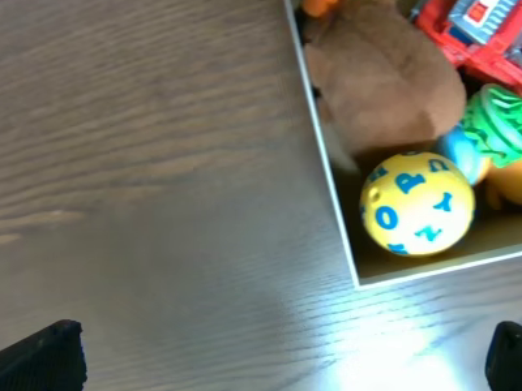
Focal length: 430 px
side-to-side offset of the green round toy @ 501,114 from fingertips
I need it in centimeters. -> From here, 12.9 centimeters right.
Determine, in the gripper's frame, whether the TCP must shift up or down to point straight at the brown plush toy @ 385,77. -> In the gripper's own frame, the vertical direction toward the brown plush toy @ 385,77 is up.
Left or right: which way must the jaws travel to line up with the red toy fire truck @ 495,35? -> I'm going with right.
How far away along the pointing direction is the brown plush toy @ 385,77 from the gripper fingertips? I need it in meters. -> Roughly 0.166 meters.
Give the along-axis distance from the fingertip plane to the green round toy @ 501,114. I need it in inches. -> Close to 6.7 inches.
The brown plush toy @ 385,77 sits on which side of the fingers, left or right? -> Right, I think.
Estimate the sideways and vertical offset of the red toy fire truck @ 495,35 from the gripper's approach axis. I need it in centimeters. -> It's 12.7 centimeters right and 4.7 centimeters up in the gripper's frame.
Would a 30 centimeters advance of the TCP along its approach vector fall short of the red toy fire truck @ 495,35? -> No.
